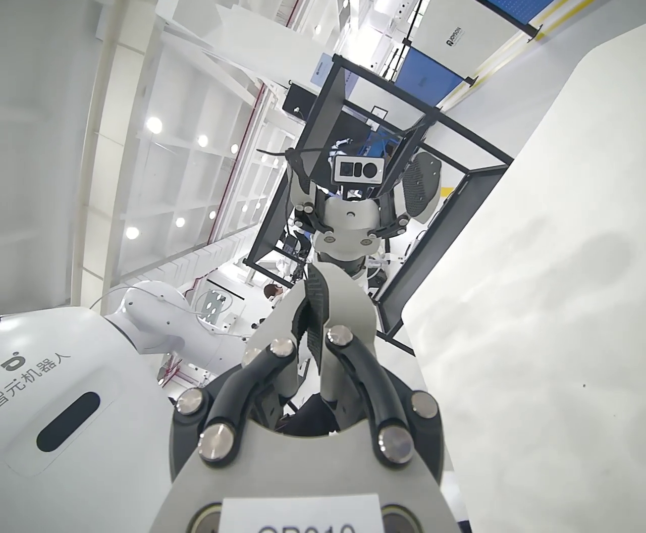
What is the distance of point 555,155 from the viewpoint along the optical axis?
1.130 feet

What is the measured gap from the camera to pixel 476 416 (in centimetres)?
26.7

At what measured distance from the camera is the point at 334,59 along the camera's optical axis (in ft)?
2.54

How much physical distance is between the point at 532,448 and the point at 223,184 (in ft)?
18.50

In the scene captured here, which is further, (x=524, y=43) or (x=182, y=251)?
(x=182, y=251)

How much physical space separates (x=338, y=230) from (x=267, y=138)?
5.88 metres

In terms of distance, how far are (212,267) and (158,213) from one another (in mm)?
1739

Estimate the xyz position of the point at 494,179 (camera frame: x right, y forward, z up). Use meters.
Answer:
(0.679, 0.899, 0.326)

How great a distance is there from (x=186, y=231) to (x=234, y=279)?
1333 millimetres

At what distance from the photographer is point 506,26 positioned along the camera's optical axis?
2.27 m

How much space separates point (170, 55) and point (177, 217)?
7.848ft

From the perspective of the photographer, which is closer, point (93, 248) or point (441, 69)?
point (93, 248)

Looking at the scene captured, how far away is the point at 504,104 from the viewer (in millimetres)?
2007

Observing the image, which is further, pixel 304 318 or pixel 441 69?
pixel 441 69

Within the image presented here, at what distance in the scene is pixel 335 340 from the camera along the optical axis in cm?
8.1

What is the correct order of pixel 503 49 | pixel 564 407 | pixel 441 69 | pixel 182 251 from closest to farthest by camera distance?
pixel 564 407 → pixel 503 49 → pixel 441 69 → pixel 182 251

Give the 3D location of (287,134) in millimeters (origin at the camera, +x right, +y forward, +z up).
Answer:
(-650, 5338, 2898)

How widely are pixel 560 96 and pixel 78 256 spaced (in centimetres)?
394.2

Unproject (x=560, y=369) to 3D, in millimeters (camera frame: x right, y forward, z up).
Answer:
(226, 210, -96)

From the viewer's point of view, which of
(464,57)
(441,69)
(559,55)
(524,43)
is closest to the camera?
(559,55)

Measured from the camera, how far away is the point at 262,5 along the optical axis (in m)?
3.45

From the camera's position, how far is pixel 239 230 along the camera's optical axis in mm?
5914

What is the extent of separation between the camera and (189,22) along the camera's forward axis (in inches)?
93.01
